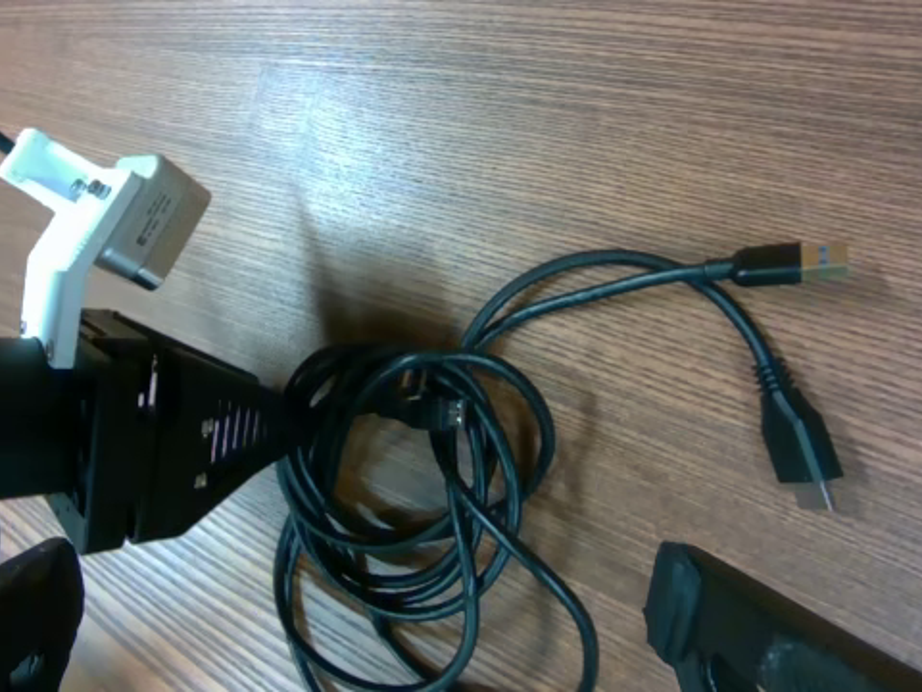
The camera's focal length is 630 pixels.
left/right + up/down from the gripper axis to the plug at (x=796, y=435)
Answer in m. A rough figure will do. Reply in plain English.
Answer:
It's 0.14 m right and 0.04 m down in the gripper's frame.
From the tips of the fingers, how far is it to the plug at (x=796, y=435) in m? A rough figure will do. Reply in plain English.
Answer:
Something like 0.18 m.
